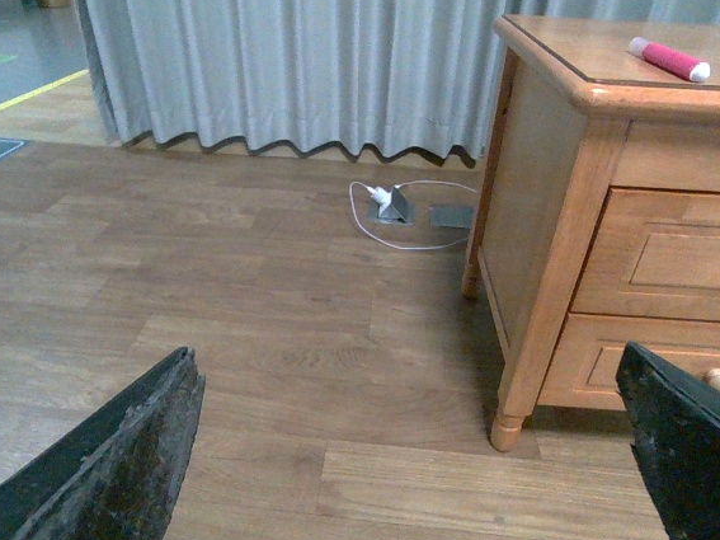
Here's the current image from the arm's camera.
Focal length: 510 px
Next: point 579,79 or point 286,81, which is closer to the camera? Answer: point 579,79
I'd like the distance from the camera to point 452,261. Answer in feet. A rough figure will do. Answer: 4 feet
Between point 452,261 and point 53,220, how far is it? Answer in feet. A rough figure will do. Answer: 3 feet
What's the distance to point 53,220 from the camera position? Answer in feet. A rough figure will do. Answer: 4 feet
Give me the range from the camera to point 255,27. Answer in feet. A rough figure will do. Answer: 5 feet
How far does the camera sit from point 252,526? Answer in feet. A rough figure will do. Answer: 2 feet
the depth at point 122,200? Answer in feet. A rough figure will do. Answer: 4 feet
